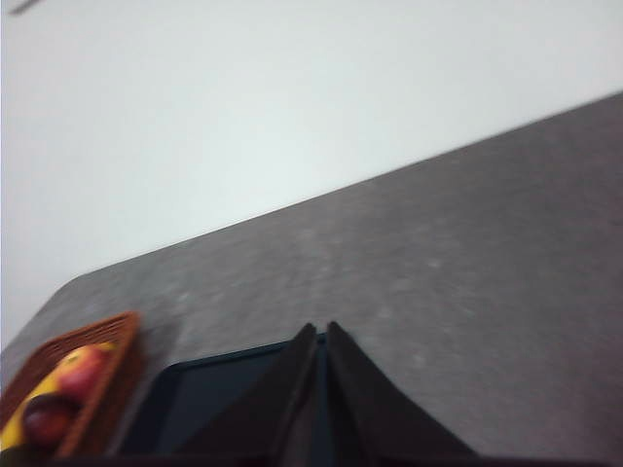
Q1. What move in the plane at right angles to the fingers makes the tool tip face the black tray located at (205, 399) head-on (cm)? Digits only. Count left and down as positive.
A1. [12.8, 28.3]

Q2. From the fingertips, how far forward (along the gripper axis) is the black tray located at (205, 399) (cm)? Digits only.
A2. 29.0

